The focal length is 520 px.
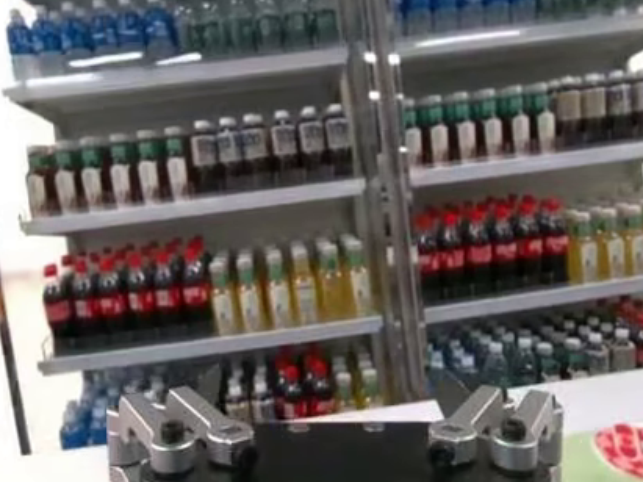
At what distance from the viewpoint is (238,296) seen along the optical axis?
1.313m

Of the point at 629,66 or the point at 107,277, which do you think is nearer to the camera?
the point at 107,277

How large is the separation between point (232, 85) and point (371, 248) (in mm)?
584

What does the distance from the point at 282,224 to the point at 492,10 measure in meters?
0.835

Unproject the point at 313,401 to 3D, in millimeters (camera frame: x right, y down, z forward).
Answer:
(-22, 417, 1335)

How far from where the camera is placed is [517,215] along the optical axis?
1409 millimetres

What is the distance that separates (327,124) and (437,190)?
479 mm

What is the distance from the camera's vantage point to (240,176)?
4.371ft

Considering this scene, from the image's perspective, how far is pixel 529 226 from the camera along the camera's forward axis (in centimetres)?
138.7

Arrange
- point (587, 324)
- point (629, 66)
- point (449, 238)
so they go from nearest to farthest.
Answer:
point (449, 238) < point (587, 324) < point (629, 66)

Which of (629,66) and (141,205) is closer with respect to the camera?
(141,205)

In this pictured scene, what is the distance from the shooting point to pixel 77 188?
4.214ft

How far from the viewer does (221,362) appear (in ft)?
5.008

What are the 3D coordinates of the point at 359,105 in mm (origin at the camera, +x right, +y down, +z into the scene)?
(92, -338, 1308)

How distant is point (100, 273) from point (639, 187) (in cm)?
170.5

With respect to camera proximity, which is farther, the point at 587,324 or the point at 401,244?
the point at 587,324

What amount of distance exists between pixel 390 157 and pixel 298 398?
0.647 m

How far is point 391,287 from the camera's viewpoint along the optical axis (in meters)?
1.260

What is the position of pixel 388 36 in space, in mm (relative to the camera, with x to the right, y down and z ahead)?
(151, -464, 1192)

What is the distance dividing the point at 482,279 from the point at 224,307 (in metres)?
0.681

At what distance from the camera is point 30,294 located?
1775 millimetres

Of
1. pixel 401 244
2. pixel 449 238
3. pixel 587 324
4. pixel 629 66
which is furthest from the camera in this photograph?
pixel 629 66

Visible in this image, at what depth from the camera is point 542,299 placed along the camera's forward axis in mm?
1369
